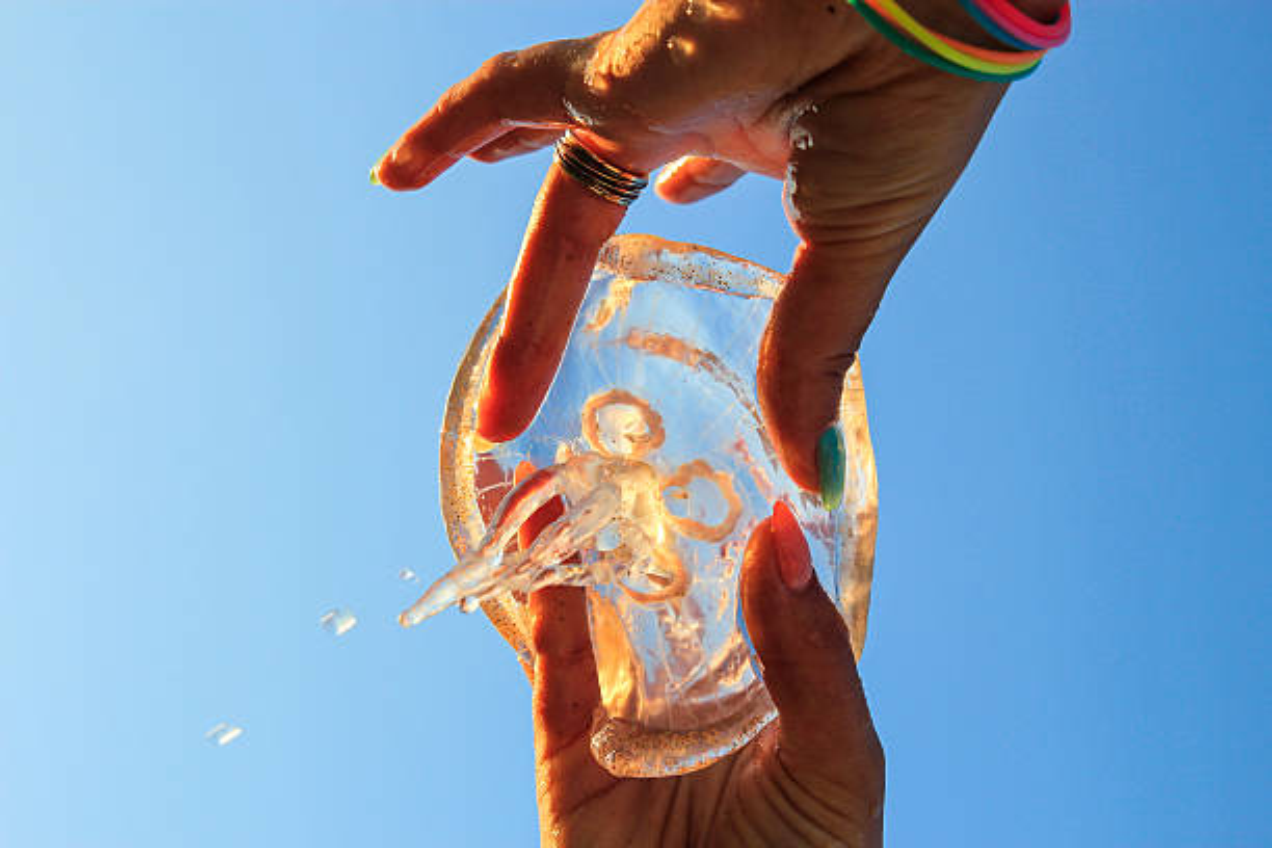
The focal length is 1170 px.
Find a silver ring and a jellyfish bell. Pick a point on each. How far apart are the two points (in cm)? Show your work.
Silver ring: pixel (597, 173), depth ≈ 25.5 cm
Jellyfish bell: pixel (647, 501), depth ≈ 27.1 cm
Offset in the image plane ≈ 7.4 cm
Depth offset = 27.1 - 25.5 = 1.6 cm
Distance = √(offset in the image plane² + depth offset²) = √(7.4² + 1.6²) = 7.6 cm
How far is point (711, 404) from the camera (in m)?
0.27
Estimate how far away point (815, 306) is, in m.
0.23
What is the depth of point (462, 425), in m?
0.29
